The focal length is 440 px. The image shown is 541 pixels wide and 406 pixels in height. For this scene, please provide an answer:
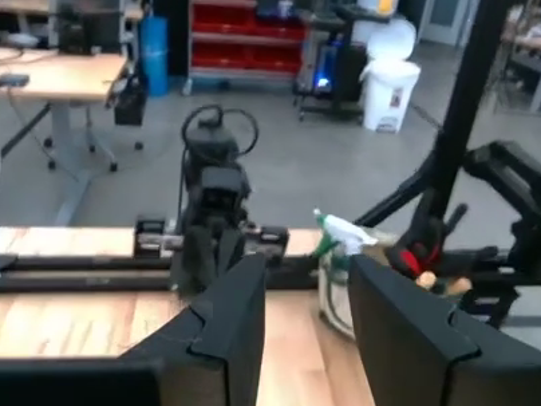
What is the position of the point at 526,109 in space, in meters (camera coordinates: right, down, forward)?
(2.944, -1.075, 4.939)

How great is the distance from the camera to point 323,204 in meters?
2.748

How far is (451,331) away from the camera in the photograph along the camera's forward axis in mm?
66

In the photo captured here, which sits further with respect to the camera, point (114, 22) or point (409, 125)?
point (409, 125)

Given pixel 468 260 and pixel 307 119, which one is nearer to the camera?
pixel 468 260

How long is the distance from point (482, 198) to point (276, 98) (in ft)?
7.749

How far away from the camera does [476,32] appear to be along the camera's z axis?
0.567 metres

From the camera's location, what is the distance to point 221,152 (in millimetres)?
542

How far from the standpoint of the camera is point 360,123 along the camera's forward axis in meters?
4.139

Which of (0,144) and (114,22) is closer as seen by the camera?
(114,22)

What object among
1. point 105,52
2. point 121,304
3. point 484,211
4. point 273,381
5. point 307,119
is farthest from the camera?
point 307,119

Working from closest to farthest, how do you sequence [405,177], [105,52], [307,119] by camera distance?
[105,52] → [405,177] → [307,119]

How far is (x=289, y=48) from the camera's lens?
4.442m

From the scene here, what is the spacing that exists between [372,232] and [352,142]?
314.4cm

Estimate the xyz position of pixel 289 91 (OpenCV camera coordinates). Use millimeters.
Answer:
(214, -1222, 4772)

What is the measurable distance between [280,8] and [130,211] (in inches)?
103.04

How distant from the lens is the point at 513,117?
4.678m

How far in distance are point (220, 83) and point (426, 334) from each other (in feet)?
15.655

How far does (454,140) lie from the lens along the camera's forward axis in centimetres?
63.4

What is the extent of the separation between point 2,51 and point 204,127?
7.290 feet

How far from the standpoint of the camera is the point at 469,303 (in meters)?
0.801

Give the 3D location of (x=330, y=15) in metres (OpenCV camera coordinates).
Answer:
(0.526, -1.653, 3.809)

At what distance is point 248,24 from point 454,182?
13.087 feet
